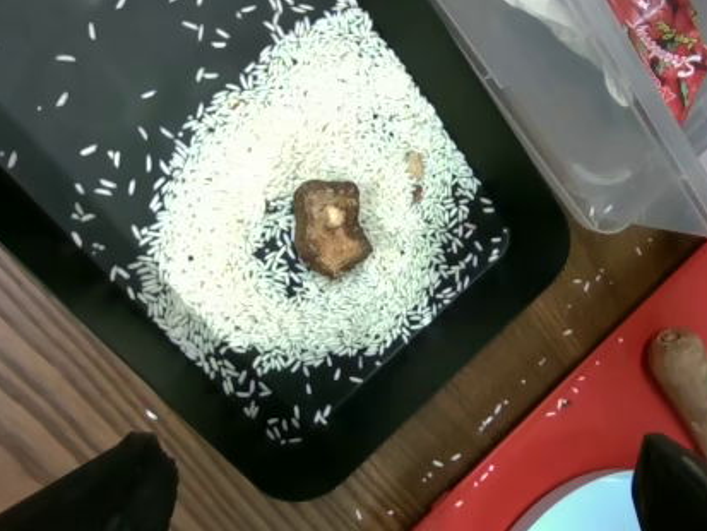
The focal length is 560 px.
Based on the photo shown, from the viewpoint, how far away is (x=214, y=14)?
0.808 ft

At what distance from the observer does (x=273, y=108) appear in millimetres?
256

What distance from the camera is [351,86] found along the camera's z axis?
0.866ft

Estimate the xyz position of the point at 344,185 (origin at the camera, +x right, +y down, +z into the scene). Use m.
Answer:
(-0.003, -0.035, 0.247)

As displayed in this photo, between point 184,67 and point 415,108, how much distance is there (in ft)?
0.351

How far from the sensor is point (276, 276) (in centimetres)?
26.6

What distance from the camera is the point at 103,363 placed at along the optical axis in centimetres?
25.7

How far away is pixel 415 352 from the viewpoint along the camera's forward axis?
0.938 ft

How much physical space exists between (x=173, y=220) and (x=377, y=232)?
0.094 meters

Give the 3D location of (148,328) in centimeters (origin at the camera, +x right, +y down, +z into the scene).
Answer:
(-8.9, 2.7, 25.3)

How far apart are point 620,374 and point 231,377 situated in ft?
0.751

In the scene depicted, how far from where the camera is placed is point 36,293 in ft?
0.810

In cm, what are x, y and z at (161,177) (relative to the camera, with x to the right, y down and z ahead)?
(-8.2, -3.8, 24.9)

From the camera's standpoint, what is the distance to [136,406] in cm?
26.3

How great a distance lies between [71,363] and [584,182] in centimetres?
26.9

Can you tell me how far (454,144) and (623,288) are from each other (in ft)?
0.466

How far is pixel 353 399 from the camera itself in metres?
0.283

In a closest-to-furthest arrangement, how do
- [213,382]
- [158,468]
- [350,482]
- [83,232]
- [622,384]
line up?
[158,468], [83,232], [213,382], [350,482], [622,384]

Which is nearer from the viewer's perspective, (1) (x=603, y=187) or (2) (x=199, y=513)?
(2) (x=199, y=513)

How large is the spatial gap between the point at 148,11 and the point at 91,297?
122 millimetres

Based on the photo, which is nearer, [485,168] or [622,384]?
[485,168]

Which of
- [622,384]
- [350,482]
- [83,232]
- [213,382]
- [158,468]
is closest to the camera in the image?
[158,468]

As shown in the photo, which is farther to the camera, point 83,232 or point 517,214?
point 517,214
